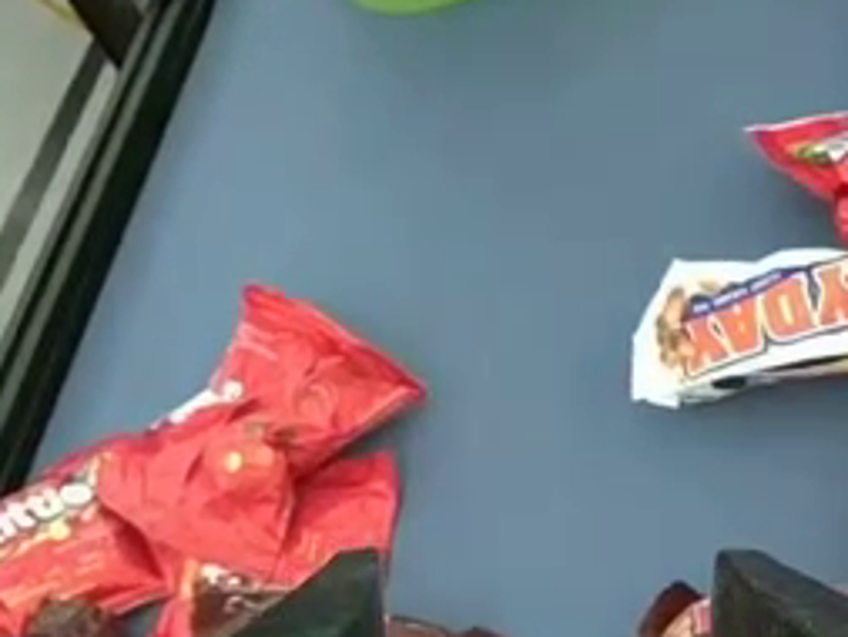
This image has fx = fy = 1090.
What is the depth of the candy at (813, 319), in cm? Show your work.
Real span ~ 3.3 cm
Edge pixels: (800, 250), (824, 375)
Apparent span = sqrt((824 - 800)**2 + (375 - 250)**2) = 127 px
Distance = focal length * real span / apparent span = 1090 * 3.3 / 127 = 28.3 cm
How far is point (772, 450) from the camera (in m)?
0.29
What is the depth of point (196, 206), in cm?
43.4
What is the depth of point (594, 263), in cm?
34.8
